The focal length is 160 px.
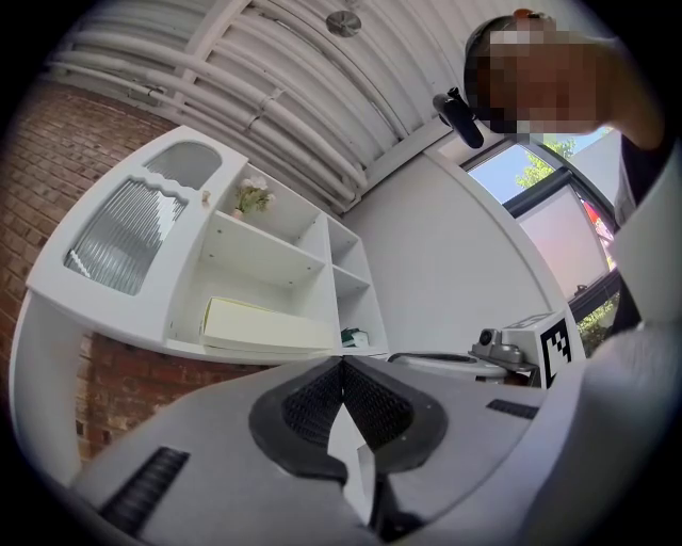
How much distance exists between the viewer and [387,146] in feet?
4.453

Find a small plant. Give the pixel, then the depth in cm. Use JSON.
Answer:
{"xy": [250, 195], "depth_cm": 50.1}

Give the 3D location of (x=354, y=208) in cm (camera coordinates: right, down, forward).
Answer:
(12.8, -67.7, 161.9)

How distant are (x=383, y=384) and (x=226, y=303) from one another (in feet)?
0.783

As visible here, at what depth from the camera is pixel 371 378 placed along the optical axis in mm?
76

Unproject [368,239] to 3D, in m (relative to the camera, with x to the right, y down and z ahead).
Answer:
(0.221, -0.286, 1.342)

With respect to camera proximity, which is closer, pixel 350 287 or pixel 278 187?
pixel 278 187

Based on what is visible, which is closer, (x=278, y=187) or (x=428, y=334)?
(x=278, y=187)

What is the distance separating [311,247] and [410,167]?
4.233 ft

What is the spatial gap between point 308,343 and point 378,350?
380mm

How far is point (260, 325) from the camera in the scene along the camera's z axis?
23.9cm

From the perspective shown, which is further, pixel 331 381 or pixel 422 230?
pixel 422 230

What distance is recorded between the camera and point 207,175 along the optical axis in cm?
34.4

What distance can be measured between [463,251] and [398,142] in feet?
4.358

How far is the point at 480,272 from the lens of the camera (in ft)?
2.334

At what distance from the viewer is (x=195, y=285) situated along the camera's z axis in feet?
1.365

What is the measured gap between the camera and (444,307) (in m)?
0.785

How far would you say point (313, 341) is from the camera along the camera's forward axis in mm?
307
